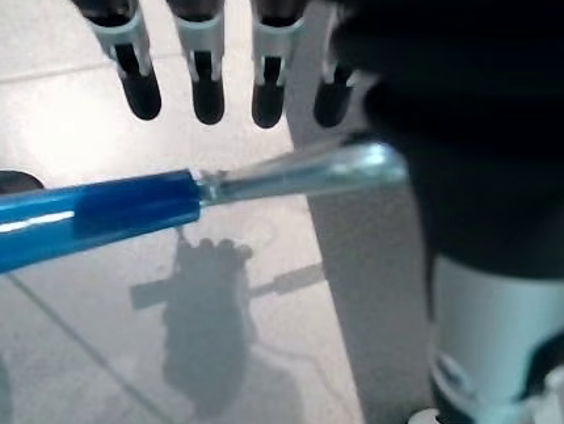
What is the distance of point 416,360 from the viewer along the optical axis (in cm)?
56.0

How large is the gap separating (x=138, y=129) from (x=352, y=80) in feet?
1.143

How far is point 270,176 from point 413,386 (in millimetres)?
510

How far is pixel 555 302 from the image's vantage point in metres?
0.078

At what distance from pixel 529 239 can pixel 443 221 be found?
1.3 centimetres

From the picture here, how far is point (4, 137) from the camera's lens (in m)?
0.420

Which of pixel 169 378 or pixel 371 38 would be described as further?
pixel 169 378

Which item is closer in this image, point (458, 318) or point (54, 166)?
point (458, 318)

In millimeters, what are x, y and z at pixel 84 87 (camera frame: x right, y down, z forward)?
(-218, -136, 454)

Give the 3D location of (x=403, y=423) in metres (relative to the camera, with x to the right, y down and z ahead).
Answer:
(0.164, 0.286, 0.542)

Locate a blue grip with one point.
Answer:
(72, 221)

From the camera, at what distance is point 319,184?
0.147 m

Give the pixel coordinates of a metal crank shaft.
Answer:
[308,172]

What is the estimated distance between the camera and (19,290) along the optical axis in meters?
0.402

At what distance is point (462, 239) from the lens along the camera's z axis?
0.077 metres

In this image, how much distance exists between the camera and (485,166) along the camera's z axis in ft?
0.215

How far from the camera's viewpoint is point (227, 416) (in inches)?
18.03

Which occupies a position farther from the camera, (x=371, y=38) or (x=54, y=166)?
(x=54, y=166)

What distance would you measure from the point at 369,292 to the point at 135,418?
32.7 cm
